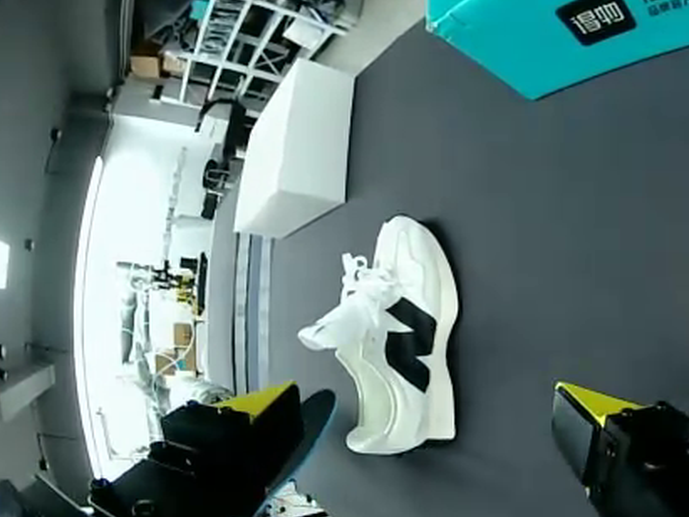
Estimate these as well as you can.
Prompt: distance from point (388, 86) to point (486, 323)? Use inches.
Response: ~18.3 inches

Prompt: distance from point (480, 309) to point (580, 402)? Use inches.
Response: ~11.7 inches

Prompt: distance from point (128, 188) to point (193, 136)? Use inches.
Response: ~44.7 inches

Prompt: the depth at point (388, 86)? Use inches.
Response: ~23.4 inches

